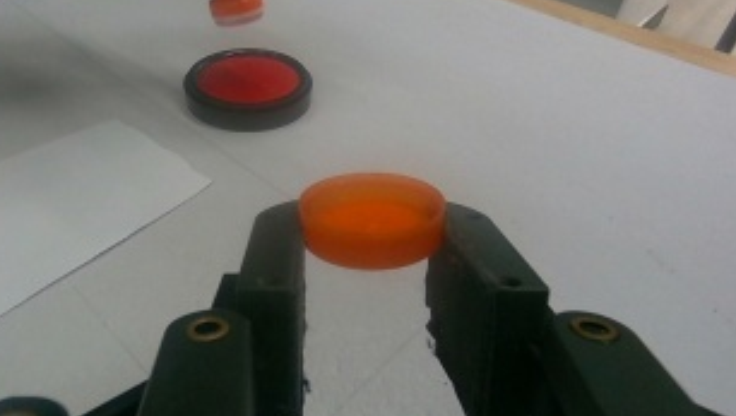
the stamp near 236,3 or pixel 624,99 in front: the stamp near 236,3
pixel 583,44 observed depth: 38 centimeters
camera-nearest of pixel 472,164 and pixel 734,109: pixel 472,164
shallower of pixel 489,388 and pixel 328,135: pixel 489,388
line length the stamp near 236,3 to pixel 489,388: 22 centimeters
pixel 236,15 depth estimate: 24 centimeters
